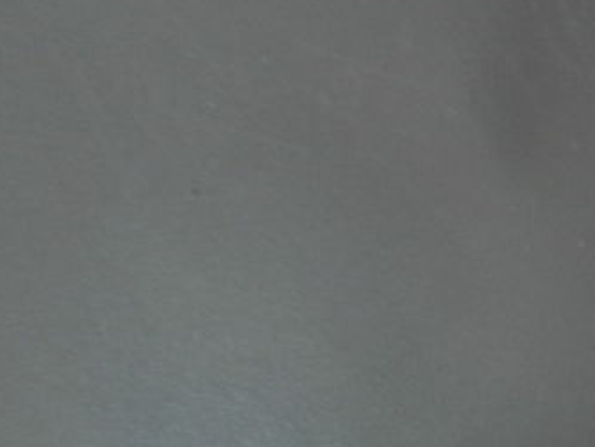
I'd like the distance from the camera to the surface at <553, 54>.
15.5 cm

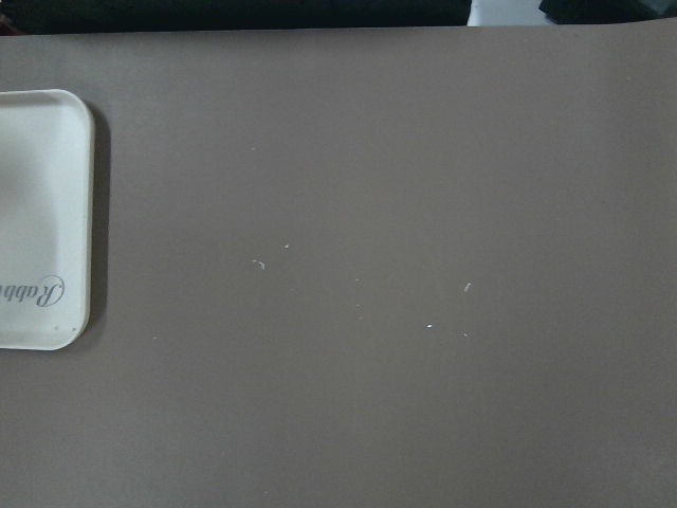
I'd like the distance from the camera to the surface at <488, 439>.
36.9 cm

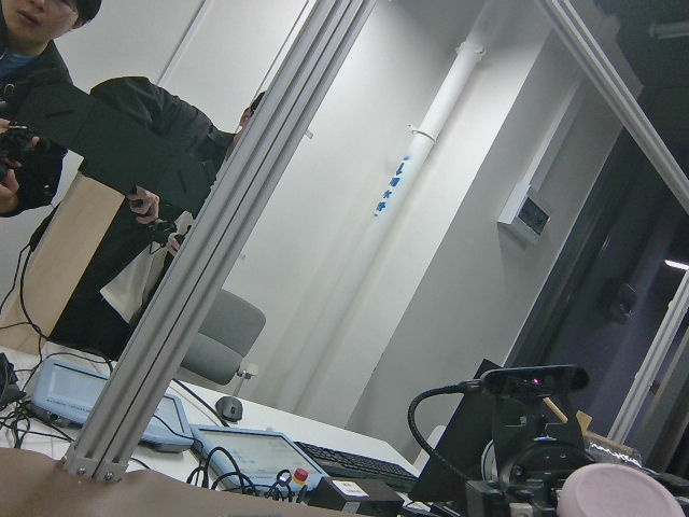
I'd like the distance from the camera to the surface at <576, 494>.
27.4 cm

